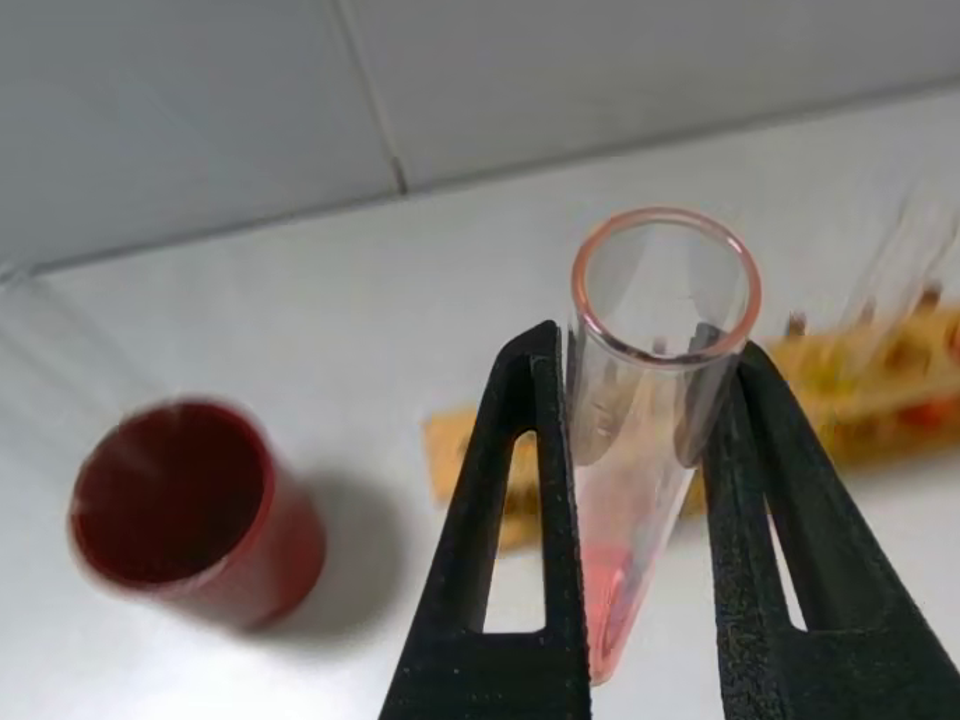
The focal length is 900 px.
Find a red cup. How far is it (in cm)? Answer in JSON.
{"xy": [196, 529], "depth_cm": 41.0}
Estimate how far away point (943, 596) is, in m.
0.402
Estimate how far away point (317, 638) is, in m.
0.413
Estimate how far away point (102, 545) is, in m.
0.355
